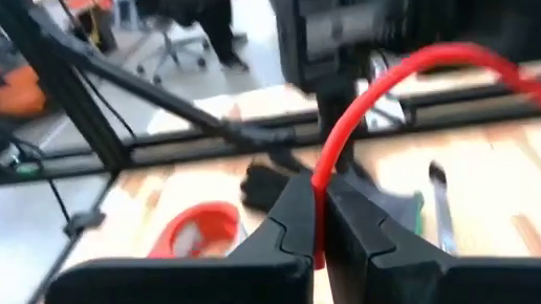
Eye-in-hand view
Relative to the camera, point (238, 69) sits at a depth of one hundred two inches.
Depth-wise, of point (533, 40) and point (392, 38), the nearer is point (533, 40).
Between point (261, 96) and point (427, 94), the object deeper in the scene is point (261, 96).
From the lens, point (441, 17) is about five inches away.
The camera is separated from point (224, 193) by eighteen inches.
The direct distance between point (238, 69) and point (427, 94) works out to eighty-seven inches.
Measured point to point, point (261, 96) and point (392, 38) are nineteen inches apart.
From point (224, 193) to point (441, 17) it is fourteen inches.
